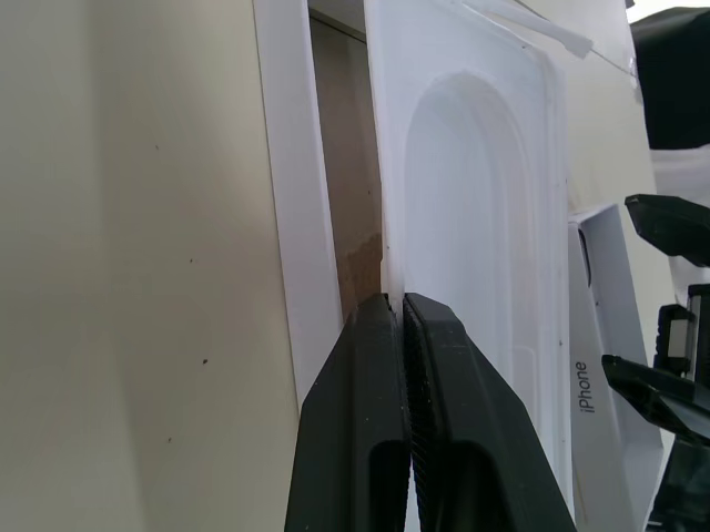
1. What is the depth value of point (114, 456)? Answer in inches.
About 3.6 inches.
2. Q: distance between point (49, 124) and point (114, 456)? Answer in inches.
About 2.8 inches.
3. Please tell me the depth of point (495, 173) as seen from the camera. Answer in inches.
About 6.1 inches.
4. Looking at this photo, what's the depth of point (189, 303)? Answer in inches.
About 4.2 inches.
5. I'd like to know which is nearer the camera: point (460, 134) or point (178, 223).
Point (178, 223).
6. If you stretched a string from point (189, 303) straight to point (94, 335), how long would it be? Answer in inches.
About 0.8 inches.
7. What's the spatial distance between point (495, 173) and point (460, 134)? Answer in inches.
About 0.9 inches.
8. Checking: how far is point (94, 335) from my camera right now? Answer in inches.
About 3.6 inches.
